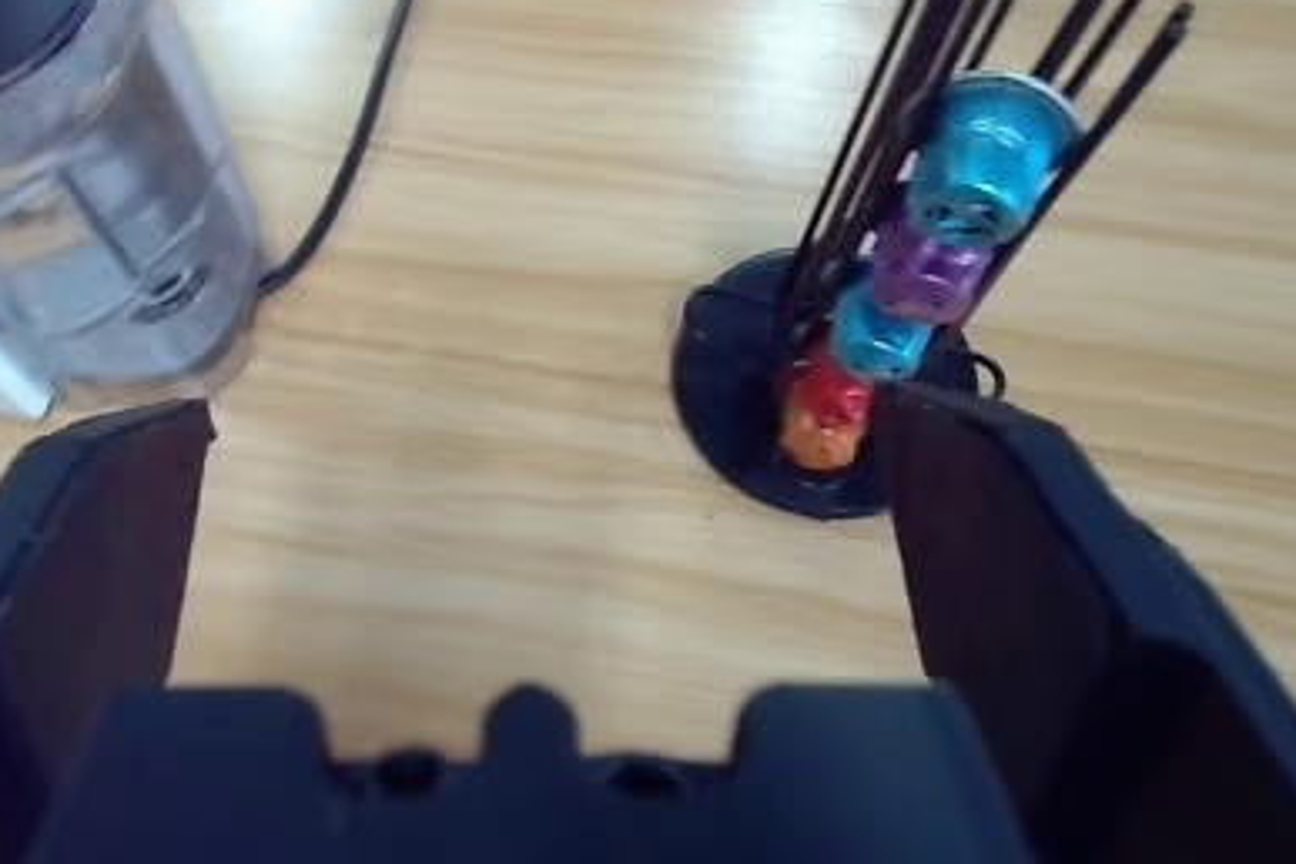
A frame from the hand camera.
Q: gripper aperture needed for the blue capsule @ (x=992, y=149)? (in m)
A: Probably around 0.026 m.
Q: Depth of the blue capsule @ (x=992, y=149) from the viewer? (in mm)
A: The camera is 209 mm from the blue capsule @ (x=992, y=149).
